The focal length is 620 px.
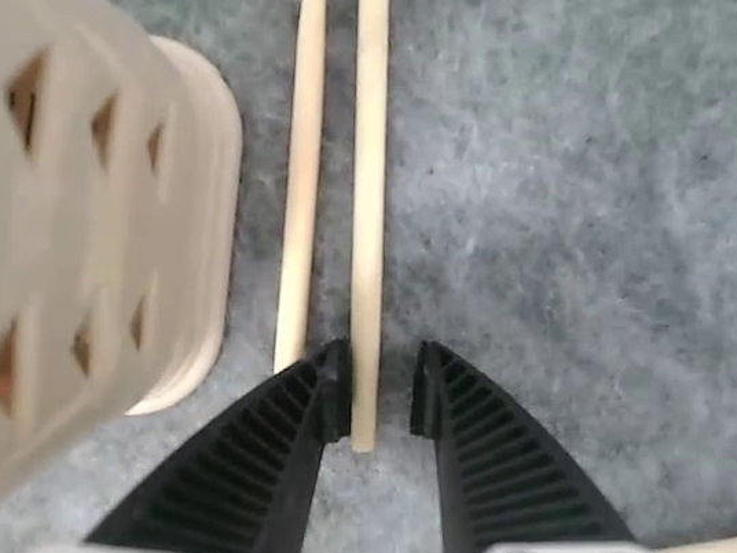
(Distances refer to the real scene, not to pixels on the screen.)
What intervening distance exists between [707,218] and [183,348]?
0.10 metres

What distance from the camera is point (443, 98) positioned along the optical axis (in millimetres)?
121

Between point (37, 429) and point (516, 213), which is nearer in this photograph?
point (37, 429)

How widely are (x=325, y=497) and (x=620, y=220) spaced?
80 mm

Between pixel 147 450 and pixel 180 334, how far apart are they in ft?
0.10

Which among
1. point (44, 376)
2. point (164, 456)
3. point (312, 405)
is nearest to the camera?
point (44, 376)

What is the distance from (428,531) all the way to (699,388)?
6.0 cm

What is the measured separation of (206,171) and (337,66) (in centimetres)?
3.3

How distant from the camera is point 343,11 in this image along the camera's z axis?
123 millimetres

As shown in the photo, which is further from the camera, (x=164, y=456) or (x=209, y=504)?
(x=164, y=456)

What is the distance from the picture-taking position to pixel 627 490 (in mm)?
120

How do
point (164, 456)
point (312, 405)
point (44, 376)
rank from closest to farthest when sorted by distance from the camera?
point (44, 376), point (312, 405), point (164, 456)

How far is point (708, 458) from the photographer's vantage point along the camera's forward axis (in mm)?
119

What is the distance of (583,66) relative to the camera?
119mm

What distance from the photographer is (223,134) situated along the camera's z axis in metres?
0.12

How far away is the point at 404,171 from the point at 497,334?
0.04 metres

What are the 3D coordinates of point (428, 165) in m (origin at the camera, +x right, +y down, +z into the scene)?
(0.012, -0.022, 0.121)

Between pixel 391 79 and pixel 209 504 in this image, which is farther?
pixel 391 79

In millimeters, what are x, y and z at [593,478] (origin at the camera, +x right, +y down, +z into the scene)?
(44, 39, 121)

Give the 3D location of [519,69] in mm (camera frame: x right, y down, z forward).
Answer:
(29, -40, 119)

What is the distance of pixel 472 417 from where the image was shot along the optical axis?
0.10 metres

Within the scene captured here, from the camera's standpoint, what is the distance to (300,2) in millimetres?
124

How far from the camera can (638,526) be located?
12.1 centimetres
